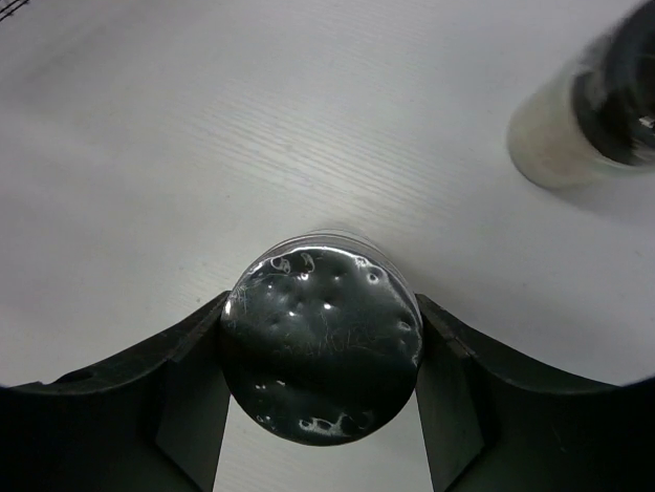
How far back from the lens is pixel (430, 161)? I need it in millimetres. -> Somewhere near 261 millimetres.
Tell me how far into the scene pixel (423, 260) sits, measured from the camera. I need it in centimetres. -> Its depth is about 26.4 centimetres.
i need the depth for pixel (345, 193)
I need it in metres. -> Around 0.269 metres.
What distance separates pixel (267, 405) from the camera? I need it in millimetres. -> Close to 114 millimetres.
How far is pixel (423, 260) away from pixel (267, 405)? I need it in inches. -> Just about 6.8 inches.
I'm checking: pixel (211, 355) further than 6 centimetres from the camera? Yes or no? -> Yes.
